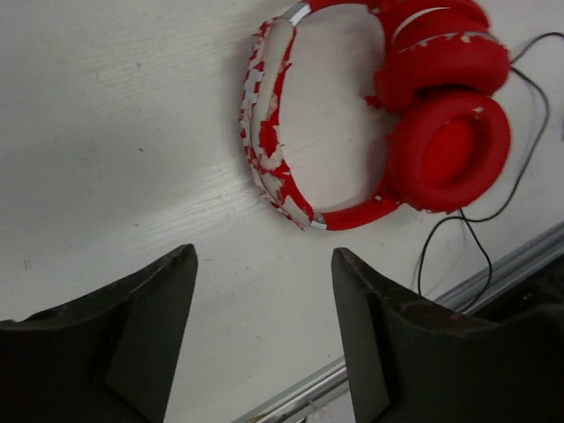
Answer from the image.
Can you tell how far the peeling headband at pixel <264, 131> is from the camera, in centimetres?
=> Somewhere near 21.2 centimetres.
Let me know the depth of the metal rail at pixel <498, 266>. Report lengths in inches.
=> 16.3 inches.
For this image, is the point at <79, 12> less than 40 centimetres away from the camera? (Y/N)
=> Y.
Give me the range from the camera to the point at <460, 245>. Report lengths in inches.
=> 14.7 inches, roughly.
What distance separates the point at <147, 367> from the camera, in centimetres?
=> Approximately 10.3 centimetres.
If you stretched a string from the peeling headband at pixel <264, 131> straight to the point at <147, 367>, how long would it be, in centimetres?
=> They're about 14.8 centimetres apart.
